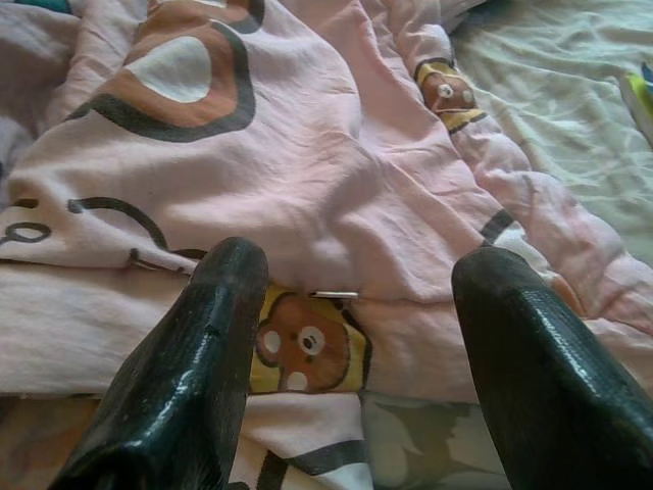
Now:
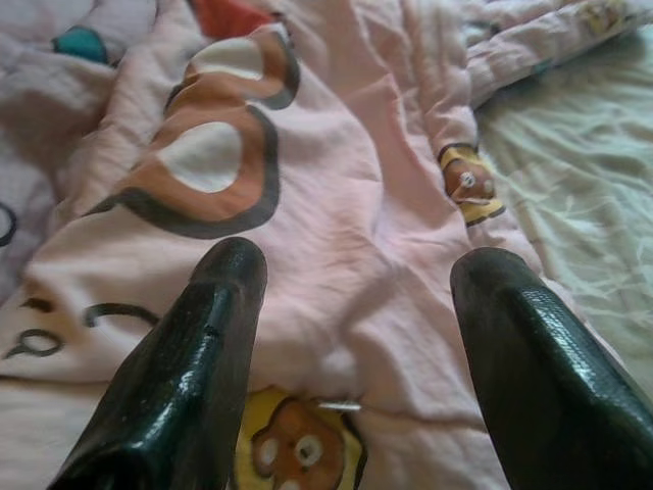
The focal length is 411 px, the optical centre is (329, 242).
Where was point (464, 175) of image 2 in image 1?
[442, 86]
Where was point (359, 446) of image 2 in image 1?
[363, 338]
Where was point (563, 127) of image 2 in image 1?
[540, 39]
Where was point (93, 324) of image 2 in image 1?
[78, 211]
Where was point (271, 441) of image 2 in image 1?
[273, 333]
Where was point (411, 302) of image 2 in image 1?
[399, 199]
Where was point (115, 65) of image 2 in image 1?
[79, 15]
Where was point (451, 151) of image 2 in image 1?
[426, 67]
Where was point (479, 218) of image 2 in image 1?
[460, 125]
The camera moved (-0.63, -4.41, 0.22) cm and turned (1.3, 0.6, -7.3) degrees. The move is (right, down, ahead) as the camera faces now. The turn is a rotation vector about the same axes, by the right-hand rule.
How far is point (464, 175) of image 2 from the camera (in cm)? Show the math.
In image 1: (442, 86)
Lens distortion: small
Without the rotation = (442, 86) rotated by (-1.3, -0.6, 7.3) degrees = (455, 112)
Disparity in y = 112 - 175 = -63 px
Pixels from centre = 112 - 242 = -130 px
Depth = (focal length * move down - pixels from centre * move ahead) / disparity = (411 * (-4.41) - (-130) * 0.22) / (-63) = (-1812.51 - (-28.6)) / (-63) = -1783.91 / (-63) = 28.3 cm
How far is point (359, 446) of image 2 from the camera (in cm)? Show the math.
In image 1: (363, 338)
Lens distortion: small
Without the rotation = (363, 338) rotated by (-1.3, -0.6, 7.3) degrees = (346, 351)
Disparity in y = 351 - 446 = -95 px
Pixels from centre = 351 - 242 = 109 px
Depth = (focal length * move down - pixels from centre * move ahead) / disparity = (411 * (-4.41) - 109 * 0.22) / (-95) = (-1812.51 - 23.98) / (-95) = -1836.49 / (-95) = 19.3 cm
